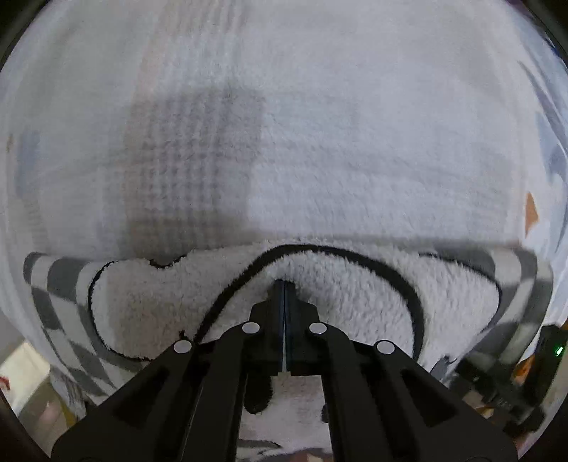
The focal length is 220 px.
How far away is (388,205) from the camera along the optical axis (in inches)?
3.90

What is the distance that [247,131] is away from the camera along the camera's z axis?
0.091 m

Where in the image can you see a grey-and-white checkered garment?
(64, 284)

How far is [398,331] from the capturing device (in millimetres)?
97

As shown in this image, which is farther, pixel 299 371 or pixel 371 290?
pixel 371 290

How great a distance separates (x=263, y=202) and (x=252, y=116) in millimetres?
41

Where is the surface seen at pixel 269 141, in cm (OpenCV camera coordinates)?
(-0.7, -4.0, 9.3)

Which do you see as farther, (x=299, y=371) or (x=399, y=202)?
(x=399, y=202)

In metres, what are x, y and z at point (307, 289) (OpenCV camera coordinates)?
(0.012, 0.029, 0.104)

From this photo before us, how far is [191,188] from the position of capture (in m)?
0.097

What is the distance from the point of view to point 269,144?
9.3 cm

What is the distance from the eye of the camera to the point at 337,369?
0.057m

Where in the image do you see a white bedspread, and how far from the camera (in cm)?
(319,124), 9.1 cm

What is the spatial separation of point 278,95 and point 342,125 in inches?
1.28

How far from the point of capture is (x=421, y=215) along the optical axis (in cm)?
10.0

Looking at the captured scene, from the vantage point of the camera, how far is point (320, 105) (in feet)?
0.290

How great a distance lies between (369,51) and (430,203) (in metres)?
0.089

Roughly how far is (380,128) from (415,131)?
21 mm

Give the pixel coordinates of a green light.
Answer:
(558, 350)
